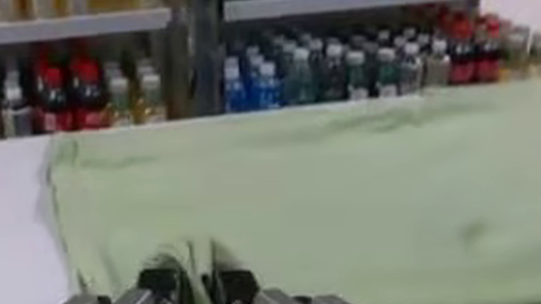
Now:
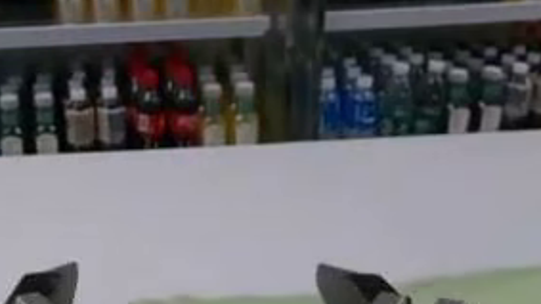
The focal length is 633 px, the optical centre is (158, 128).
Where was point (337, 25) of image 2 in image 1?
[237, 15]
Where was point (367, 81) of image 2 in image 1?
[270, 68]
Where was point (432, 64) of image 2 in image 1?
[331, 48]
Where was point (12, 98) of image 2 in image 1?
out of view
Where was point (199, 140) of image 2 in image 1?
hidden
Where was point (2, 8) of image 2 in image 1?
out of view
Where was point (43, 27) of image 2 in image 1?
out of view
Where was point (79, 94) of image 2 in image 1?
out of view
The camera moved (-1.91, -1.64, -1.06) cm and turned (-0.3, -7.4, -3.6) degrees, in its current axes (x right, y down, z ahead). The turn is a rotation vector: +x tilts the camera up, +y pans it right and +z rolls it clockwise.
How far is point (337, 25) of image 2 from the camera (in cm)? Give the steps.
Match in image 1: (237, 15)
Lens distortion: small
Corrected for the turn = (237, 15) rotated by (0.3, 7.4, 3.6) degrees = (329, 17)
Parallax in x = 329 - 337 = -8 px, too small to triangulate
Estimated depth: about 129.8 cm
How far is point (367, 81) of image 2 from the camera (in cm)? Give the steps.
Match in image 1: (270, 68)
Lens distortion: small
Corrected for the turn = (270, 68) rotated by (0.3, 7.4, 3.6) degrees = (361, 73)
Parallax in y = 73 - 81 = -8 px, too small to triangulate
Estimated depth: about 138.8 cm
